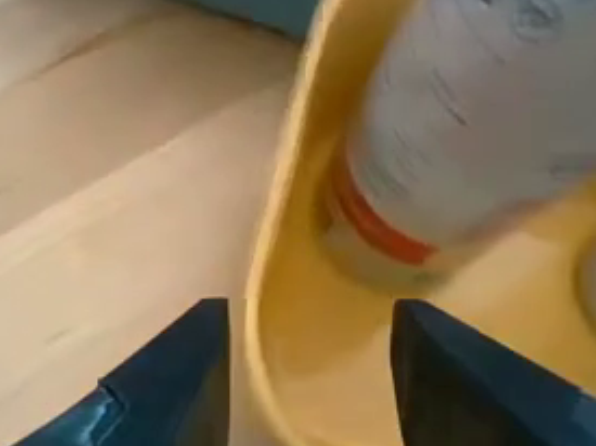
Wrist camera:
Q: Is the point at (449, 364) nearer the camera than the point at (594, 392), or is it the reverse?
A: point at (449, 364)
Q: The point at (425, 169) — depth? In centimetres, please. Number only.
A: 16.7
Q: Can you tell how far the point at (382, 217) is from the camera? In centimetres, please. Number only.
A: 19.3
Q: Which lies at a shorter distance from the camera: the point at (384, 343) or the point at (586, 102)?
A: point at (586, 102)
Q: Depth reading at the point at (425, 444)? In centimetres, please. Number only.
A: 9.1
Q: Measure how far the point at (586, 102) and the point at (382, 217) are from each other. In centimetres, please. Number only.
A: 7.2
